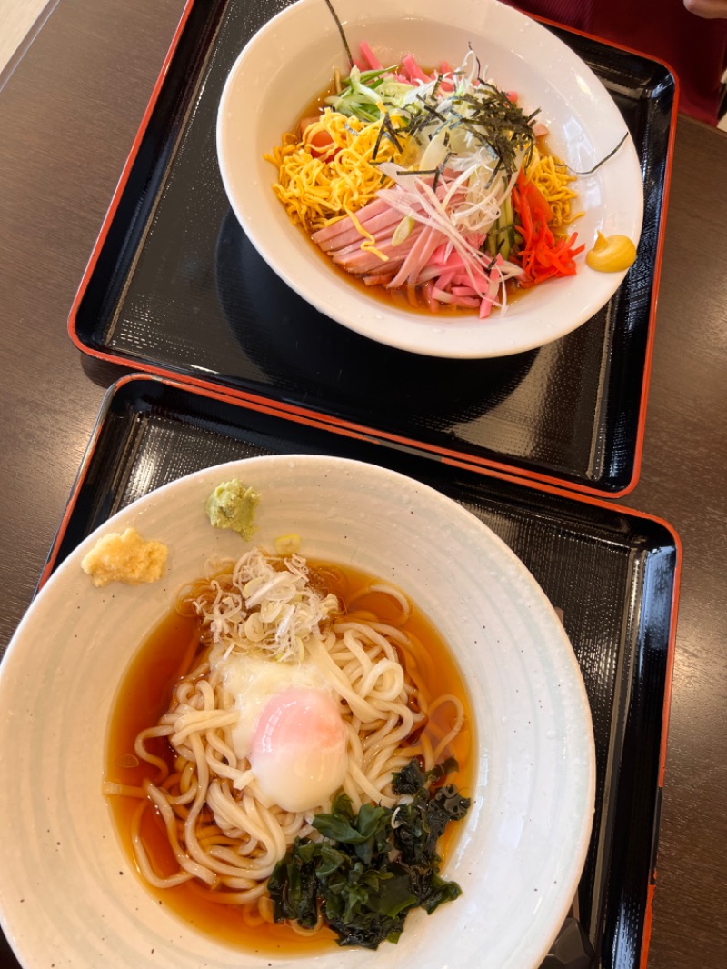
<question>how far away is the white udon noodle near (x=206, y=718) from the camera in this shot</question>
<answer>33.4 cm.</answer>
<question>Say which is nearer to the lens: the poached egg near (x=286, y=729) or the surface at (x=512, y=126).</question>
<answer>The poached egg near (x=286, y=729).</answer>
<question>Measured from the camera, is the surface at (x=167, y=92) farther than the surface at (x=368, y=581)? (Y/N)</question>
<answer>Y.</answer>
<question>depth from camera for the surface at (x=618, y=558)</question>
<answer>38.9 cm.</answer>
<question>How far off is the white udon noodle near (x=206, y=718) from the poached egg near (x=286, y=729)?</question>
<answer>3.3 cm.</answer>
